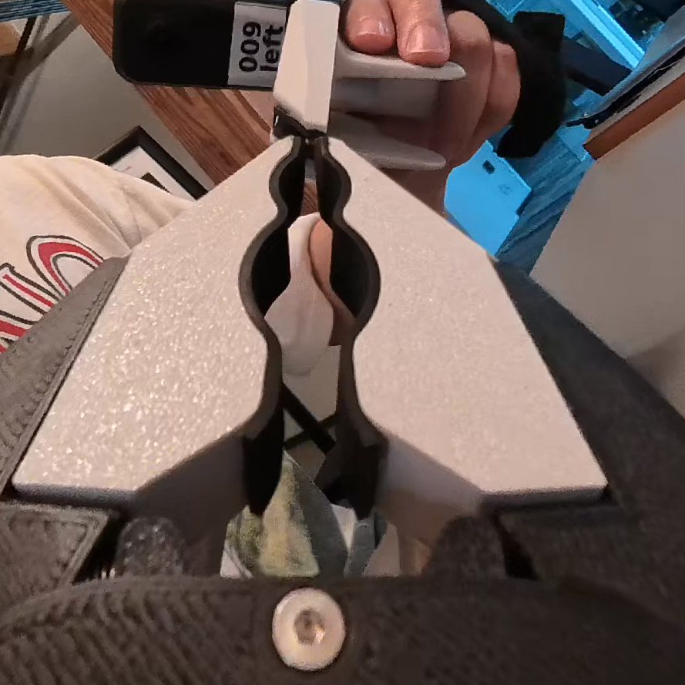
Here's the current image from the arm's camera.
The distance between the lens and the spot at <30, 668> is 0.053 metres.
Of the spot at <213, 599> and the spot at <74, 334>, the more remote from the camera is the spot at <74, 334>.
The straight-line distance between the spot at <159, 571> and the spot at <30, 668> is 0.012 metres.
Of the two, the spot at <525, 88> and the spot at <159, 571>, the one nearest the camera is the spot at <159, 571>.
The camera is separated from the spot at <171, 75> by 0.263 metres.
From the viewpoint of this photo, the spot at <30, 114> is 3.823 metres away.
